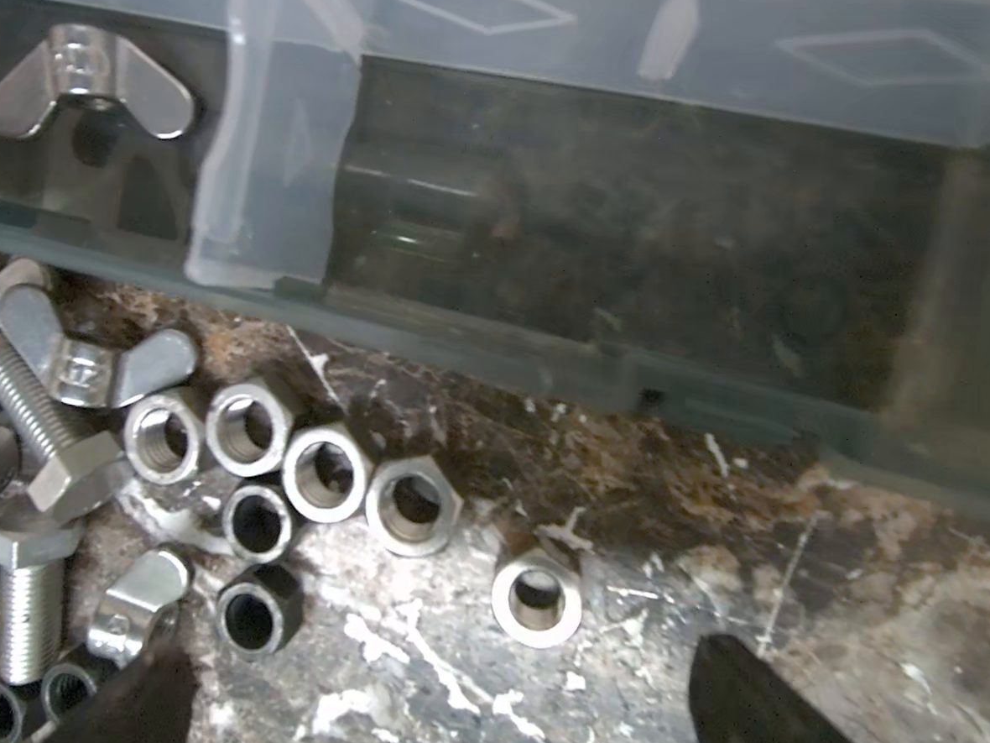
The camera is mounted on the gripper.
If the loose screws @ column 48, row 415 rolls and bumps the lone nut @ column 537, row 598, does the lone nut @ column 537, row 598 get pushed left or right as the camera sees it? right
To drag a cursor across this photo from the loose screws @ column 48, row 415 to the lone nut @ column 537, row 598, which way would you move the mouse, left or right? right
